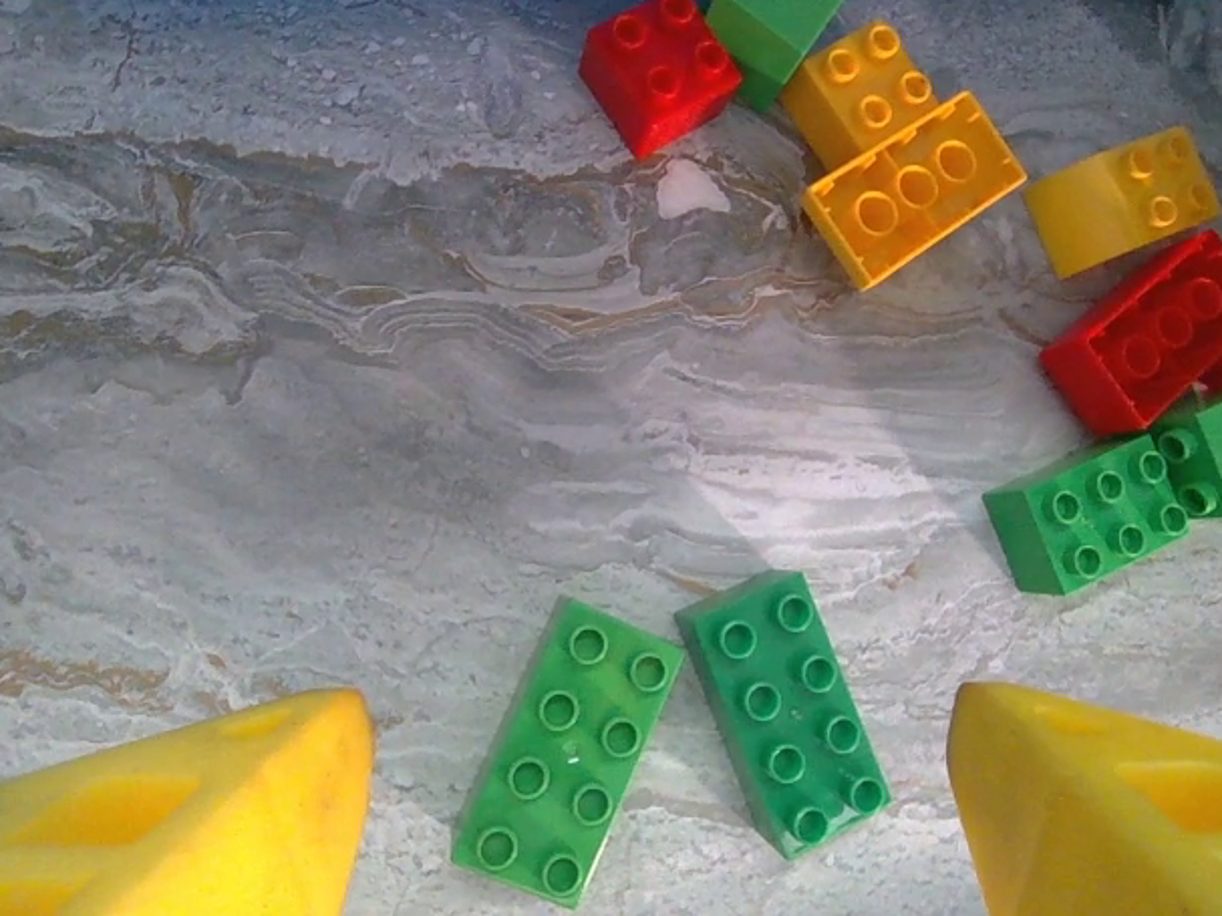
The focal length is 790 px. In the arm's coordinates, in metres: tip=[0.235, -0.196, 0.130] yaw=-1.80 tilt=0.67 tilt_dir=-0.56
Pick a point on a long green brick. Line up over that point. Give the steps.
Long green brick: at (552, 780)
Going straight down, the gripper lands at: (558, 655)
Offset right in the image ~ -0.001 m
Offset up in the image ~ -0.028 m
Image right, in the arm's axes = (cos(yaw), sin(yaw)) = (cos(-1.80), sin(-1.80)) = (-0.227, -0.974)
Image up, in the arm's axes = (-sin(yaw), cos(yaw)) = (0.974, -0.227)
Move = offset right * image right + offset up * image up = -0.001 * (-0.227, -0.974) + (-0.028) * (0.974, -0.227) = (-0.027, 0.007) m
Target = tip + move = (0.235, -0.196) + (-0.027, 0.007) = (0.208, -0.189) m
Distance to move = sqrt((-0.027)**2 + 0.007**2) = 0.028 m
Lined up to begin with (within 0.02 m)? 0.028 >= 0.02, so no
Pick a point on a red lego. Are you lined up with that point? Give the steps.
Red lego: at (657, 69)
Going straight down, the gripper lands at: (558, 655)
Offset right in the image ~ 0.023 m
Offset up in the image ~ 0.148 m
Image right, in the arm's axes = (cos(yaw), sin(yaw)) = (cos(-1.80), sin(-1.80)) = (-0.227, -0.974)
Image up, in the arm's axes = (-sin(yaw), cos(yaw)) = (0.974, -0.227)
Move = offset right * image right + offset up * image up = 0.023 * (-0.227, -0.974) + 0.148 * (0.974, -0.227) = (0.139, -0.056) m
Target = tip + move = (0.235, -0.196) + (0.139, -0.056) = (0.374, -0.252) m
Distance to move = sqrt(0.139**2 + (-0.056)**2) = 0.150 m
Lined up (within 0.02 m)? 0.150 >= 0.02, so no
